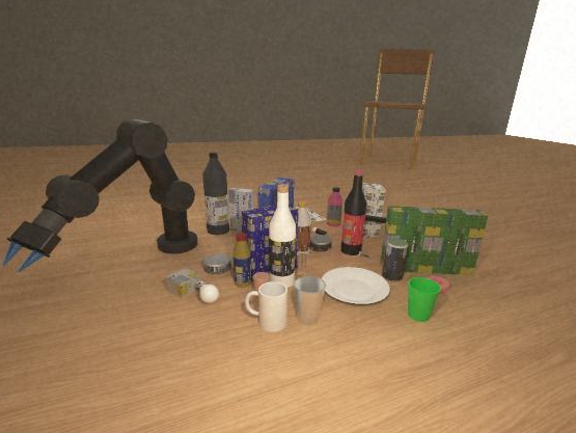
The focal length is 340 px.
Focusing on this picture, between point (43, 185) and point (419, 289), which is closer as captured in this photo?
point (419, 289)

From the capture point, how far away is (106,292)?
0.971 metres

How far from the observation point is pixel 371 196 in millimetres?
1298

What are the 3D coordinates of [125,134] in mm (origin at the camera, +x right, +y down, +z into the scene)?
(-473, -238, 1029)

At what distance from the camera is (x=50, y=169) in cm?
226.2

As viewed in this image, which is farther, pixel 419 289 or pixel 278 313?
pixel 419 289

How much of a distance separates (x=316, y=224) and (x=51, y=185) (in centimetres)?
92.7

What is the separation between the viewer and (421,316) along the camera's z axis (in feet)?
2.781

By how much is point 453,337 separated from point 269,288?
464mm

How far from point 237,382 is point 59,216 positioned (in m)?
0.694

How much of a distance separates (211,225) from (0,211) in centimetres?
97.2

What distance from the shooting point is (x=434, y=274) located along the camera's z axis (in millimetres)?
1084

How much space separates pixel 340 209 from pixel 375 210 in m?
0.165

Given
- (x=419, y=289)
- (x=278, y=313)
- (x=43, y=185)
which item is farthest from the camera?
(x=43, y=185)

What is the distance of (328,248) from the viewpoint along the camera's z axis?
1.228 m

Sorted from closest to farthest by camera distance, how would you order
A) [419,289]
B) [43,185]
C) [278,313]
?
1. [278,313]
2. [419,289]
3. [43,185]

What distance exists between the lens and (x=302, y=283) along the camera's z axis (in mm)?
866

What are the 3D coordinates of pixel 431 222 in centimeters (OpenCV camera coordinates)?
(44.2, 1.9, 103.1)

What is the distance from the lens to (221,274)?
1.068 metres

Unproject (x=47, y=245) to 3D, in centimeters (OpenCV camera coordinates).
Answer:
(-64.2, 7.9, 94.3)

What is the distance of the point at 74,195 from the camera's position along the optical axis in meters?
0.987

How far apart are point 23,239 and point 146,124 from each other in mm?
444
